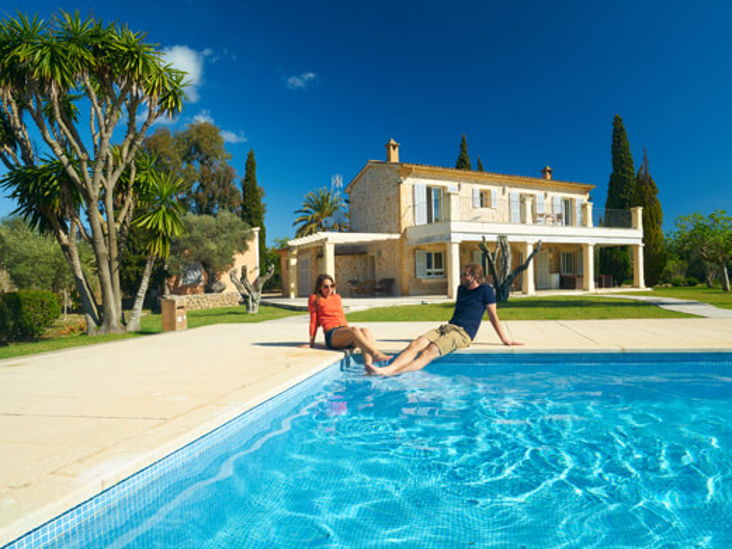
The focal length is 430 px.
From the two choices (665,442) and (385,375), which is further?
(385,375)

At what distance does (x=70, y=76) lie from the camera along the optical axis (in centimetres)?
944

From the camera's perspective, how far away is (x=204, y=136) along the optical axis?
33462 millimetres

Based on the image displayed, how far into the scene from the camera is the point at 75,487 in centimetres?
222

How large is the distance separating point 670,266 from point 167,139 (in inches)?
1440

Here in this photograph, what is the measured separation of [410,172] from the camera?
69.7 ft

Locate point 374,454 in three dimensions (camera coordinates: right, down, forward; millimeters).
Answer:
(88, 1556, 3723)

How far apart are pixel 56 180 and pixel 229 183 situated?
24857mm

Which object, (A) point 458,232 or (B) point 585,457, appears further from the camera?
(A) point 458,232

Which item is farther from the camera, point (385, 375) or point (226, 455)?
point (385, 375)

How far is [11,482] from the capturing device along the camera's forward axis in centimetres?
231

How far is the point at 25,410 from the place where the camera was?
3786mm

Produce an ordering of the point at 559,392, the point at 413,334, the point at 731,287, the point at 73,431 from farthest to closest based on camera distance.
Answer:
the point at 731,287 > the point at 413,334 > the point at 559,392 > the point at 73,431

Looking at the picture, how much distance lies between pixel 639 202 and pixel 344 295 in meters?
22.9

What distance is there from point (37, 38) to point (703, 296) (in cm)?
2188

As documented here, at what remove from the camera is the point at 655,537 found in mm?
2400

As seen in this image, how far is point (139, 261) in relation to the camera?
22101 mm

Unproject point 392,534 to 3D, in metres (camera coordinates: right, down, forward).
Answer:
(0.17, 1.56, 2.57)

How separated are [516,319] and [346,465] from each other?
8176 millimetres

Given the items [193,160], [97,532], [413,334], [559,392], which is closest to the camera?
[97,532]

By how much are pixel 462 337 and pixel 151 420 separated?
13.4ft

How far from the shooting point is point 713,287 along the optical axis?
2324 centimetres

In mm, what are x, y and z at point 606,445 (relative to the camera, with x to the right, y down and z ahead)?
(2135, 1518, 3656)
